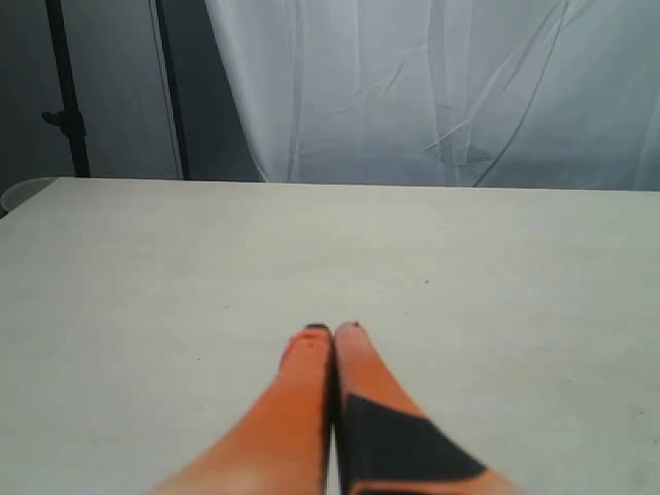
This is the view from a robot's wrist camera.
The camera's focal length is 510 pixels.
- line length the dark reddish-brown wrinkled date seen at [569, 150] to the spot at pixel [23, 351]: no dark reddish-brown wrinkled date in this image
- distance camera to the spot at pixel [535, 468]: 302 mm
